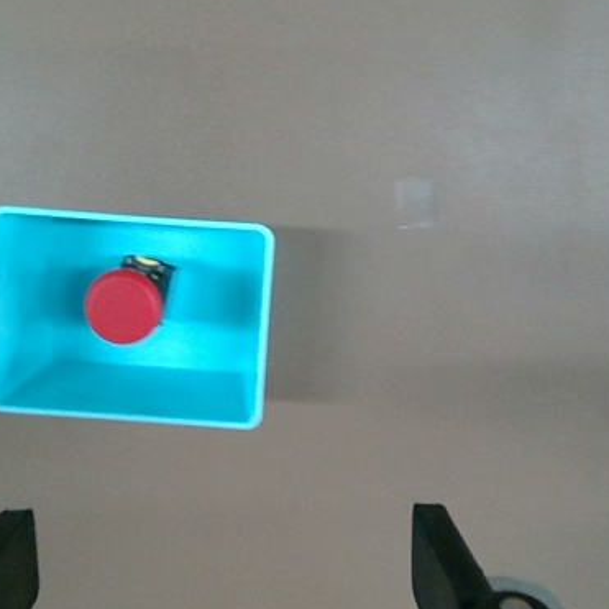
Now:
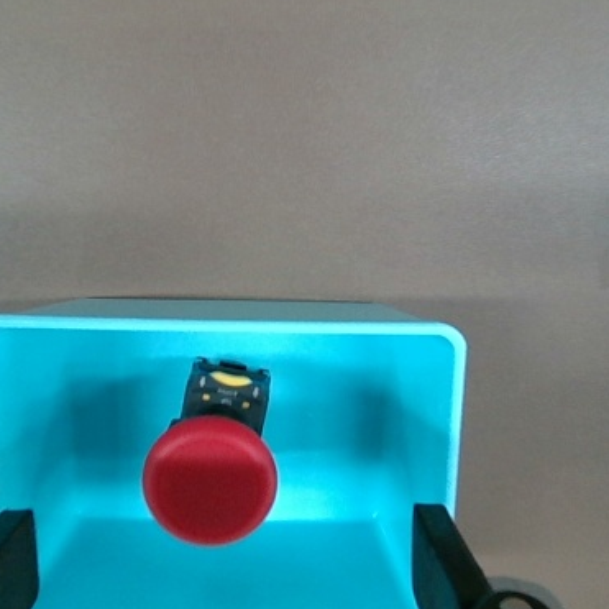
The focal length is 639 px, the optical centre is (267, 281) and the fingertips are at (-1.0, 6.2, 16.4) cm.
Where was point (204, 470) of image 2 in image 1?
[119, 298]
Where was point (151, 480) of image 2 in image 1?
[89, 303]
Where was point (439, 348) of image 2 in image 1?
[258, 241]
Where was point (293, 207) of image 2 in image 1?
[199, 162]
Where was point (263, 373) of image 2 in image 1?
[172, 266]
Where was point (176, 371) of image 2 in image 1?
[116, 260]
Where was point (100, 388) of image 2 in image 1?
[71, 273]
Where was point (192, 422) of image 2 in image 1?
[117, 272]
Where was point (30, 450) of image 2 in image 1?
[24, 303]
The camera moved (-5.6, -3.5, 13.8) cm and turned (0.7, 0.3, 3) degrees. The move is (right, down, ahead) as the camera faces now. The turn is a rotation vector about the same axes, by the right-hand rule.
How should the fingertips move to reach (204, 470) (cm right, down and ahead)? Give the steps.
In image 1: (119, 298)
Lens distortion: small
Without the rotation = (119, 298) rotated by (-0.7, -0.3, -3) degrees = (117, 314)
Parallax in y = 314 − 470 = -156 px
Pixels from centre = 314 − 281 = 33 px
Depth = (focal length × move down − pixels from centre × move ahead) / parallax = (639 × (-3.5) − 33 × 13.8) / (-156) = (-2236.5 − 455.4) / (-156) = -2691.9 / (-156) = 17.3 cm
Right of the camera = (x − centre x) × depth / focal length = (204 − 267) × 17.3 / 639 = -1.7 cm
Down from the camera = (y − centre y) × depth / focal length = (470 − 281) × 17.3 / 639 = 5.1 cm
Offset = (right, down, depth) − fingertips = (-1.7, 5.1, 17.3) − (-1.0, 6.2, 16.4) = (-0.7, -1.1, 0.9) cm
If I closed now, would that point be between the fingertips? maybe
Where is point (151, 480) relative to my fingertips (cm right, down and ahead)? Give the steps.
In image 1: (89, 303)
Lens distortion: small
Without the rotation = (89, 303) rotated by (-0.7, -0.3, -3) degrees = (87, 320)
Parallax in y = 320 − 480 = -160 px
Pixels from centre = 320 − 281 = 39 px
Depth = (focal length × move down − pixels from centre × move ahead) / parallax = (639 × (-3.5) − 39 × 13.8) / (-160) = (-2236.5 − 538.2) / (-160) = -2774.7 / (-160) = 17.3 cm
Right of the camera = (x − centre x) × depth / focal length = (151 − 267) × 17.3 / 639 = -3.1 cm
Down from the camera = (y − centre y) × depth / focal length = (480 − 281) × 17.3 / 639 = 5.4 cm
Offset = (right, down, depth) − fingertips = (-3.1, 5.4, 17.3) − (-1.0, 6.2, 16.4) = (-2.1, -0.8, 0.9) cm
If I closed now, would that point be between the fingertips? maybe
